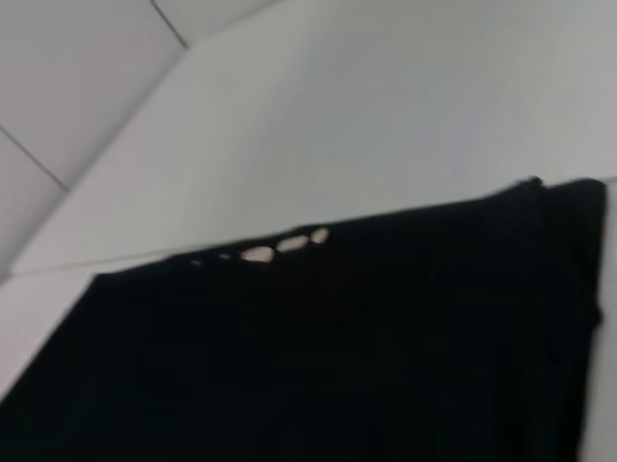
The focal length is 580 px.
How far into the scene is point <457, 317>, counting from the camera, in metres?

0.323 metres

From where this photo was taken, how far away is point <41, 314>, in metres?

0.654 metres

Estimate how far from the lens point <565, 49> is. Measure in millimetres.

463 millimetres

